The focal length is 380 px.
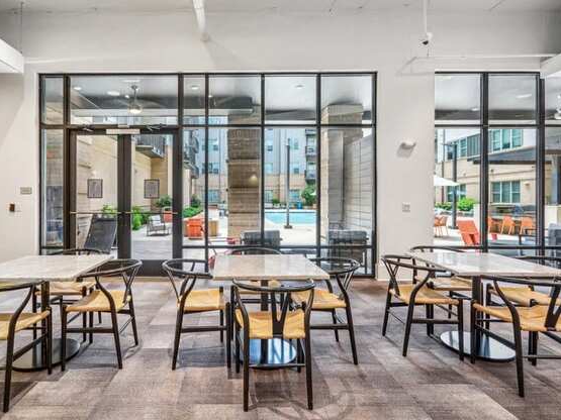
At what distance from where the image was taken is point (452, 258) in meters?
3.67

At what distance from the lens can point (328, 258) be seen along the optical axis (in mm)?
3832

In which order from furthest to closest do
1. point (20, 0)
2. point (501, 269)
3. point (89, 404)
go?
point (20, 0)
point (501, 269)
point (89, 404)

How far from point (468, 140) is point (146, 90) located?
538 centimetres

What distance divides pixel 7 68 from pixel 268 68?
3898 millimetres

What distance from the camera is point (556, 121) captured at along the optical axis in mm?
6370

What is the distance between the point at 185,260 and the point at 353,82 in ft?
13.8

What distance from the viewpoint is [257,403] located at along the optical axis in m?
2.44

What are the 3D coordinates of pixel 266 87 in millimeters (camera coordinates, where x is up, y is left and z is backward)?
(1995, 236, -6125)

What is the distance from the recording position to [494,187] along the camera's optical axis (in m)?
6.33

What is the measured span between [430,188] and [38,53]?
259 inches

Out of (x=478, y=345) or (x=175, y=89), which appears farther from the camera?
(x=175, y=89)

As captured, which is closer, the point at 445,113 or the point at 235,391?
the point at 235,391

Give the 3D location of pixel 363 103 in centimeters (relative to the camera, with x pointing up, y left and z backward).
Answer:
(174, -135, -624)

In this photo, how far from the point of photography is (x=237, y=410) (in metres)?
2.36

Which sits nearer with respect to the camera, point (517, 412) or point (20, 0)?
point (517, 412)

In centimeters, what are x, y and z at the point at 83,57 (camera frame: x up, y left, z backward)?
(243, 313, -585)

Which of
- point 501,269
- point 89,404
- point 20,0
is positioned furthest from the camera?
point 20,0

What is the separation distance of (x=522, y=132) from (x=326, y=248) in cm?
372

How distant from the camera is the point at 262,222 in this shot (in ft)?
20.4

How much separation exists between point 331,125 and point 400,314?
3.19m

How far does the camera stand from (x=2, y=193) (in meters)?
5.81

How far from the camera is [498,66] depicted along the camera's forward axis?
20.5ft
